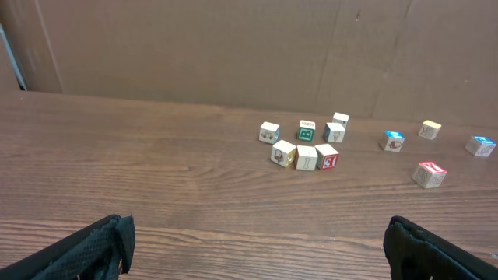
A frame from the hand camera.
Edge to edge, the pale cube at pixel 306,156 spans 3 centimetres.
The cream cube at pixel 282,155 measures 4 centimetres across.
